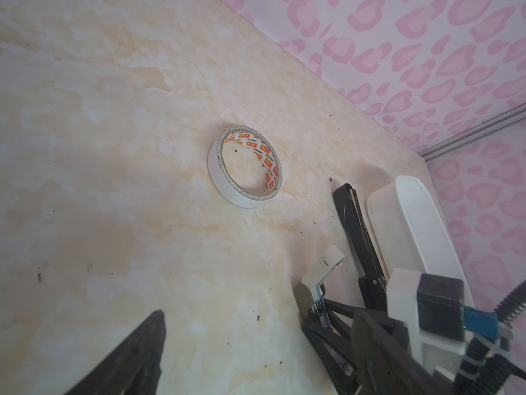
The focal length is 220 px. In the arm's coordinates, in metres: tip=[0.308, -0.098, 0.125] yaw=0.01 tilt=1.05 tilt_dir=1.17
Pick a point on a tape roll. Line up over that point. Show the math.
Tape roll: at (237, 135)
Going straight down, the gripper lands at: (172, 320)
Gap right in the picture ≈ 0.043 m
Gap up in the picture ≈ 0.187 m
Picture right, in the arm's axes = (cos(yaw), sin(yaw)) = (cos(0.01), sin(0.01)) = (1.000, 0.010)
Picture up, in the arm's axes = (-sin(yaw), cos(yaw)) = (-0.010, 1.000)
Move = gap right * picture right + gap up * picture up = 0.043 * (1.000, 0.010) + 0.187 * (-0.010, 1.000) = (0.041, 0.187) m
Goal = tip + move = (0.308, -0.098) + (0.041, 0.187) = (0.349, 0.089) m
Length of the move = sqrt(0.041^2 + 0.187^2) = 0.191 m
Lined up before the move (within 0.02 m)? 0.191 >= 0.02, so no
